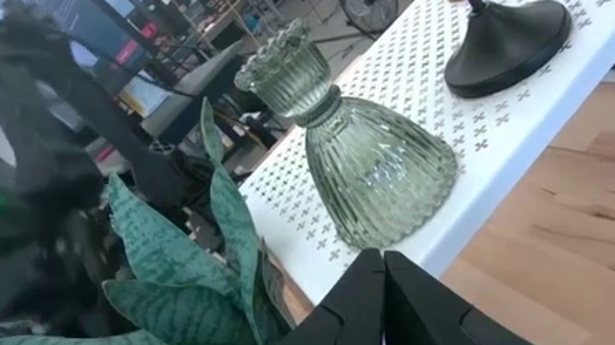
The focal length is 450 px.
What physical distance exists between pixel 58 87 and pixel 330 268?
0.54 m

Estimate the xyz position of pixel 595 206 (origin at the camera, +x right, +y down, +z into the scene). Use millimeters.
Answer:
(208, 25, 306)

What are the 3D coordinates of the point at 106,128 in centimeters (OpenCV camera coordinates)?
(-27.6, -6.0, 64.2)

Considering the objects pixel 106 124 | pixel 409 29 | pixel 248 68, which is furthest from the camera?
pixel 106 124

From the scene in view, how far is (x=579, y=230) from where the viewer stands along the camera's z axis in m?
0.30

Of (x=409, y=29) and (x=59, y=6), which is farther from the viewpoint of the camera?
(x=59, y=6)

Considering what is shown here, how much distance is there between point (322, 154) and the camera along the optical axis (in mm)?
201

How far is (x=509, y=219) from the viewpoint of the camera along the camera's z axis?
0.35 m

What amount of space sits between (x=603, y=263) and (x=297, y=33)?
0.811ft

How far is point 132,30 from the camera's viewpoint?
95.6 cm

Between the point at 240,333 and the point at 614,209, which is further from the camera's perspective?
the point at 614,209

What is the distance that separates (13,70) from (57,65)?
0.07 meters

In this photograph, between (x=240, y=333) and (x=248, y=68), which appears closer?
(x=248, y=68)

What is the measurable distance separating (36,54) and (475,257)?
0.56 m

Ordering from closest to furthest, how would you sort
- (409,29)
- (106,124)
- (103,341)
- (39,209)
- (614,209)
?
(103,341) < (614,209) < (409,29) < (39,209) < (106,124)

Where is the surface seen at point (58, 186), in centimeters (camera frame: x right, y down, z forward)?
(-23.8, 1.4, 44.6)

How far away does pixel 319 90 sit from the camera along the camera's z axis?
187 mm

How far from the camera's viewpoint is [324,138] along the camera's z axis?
198 mm

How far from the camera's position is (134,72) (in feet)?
3.34

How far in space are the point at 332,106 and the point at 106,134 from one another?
1.766 feet

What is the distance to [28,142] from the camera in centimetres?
47.5

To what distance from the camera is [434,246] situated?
0.580 feet

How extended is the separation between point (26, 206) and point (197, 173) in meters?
0.31
